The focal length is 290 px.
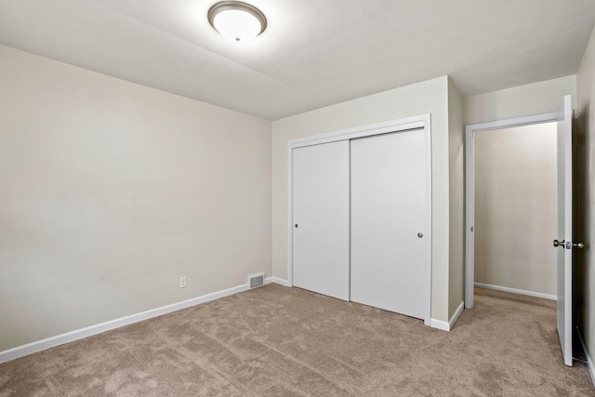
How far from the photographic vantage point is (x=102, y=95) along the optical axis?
2723 millimetres

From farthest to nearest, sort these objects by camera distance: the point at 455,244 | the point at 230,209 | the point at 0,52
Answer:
the point at 230,209 > the point at 455,244 > the point at 0,52

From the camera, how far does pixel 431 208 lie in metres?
2.86

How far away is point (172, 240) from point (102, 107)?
1.46m

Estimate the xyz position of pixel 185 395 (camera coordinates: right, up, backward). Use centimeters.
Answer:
(-70, -124, -185)

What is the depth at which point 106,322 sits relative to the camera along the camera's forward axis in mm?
2750

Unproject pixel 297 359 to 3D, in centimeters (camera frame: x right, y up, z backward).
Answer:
(0, -123, -225)

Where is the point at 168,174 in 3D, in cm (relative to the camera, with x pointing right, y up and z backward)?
(-140, 26, -321)

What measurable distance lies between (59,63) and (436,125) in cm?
338

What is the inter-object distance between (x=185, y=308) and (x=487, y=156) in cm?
433

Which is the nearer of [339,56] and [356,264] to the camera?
[339,56]

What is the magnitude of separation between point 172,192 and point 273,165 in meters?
1.57

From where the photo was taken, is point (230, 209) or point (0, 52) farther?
point (230, 209)

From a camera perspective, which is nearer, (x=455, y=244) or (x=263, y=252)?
(x=455, y=244)

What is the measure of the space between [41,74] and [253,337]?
9.23ft

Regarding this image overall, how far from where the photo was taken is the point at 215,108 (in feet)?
11.9

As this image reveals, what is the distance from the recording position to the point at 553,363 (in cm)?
218

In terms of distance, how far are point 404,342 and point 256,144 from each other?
2.98 metres

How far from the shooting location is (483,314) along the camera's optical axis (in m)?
3.10

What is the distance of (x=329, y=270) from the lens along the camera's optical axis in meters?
3.73

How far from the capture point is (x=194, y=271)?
11.2 feet

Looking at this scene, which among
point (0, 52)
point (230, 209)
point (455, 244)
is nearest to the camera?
point (0, 52)

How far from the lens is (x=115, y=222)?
281cm
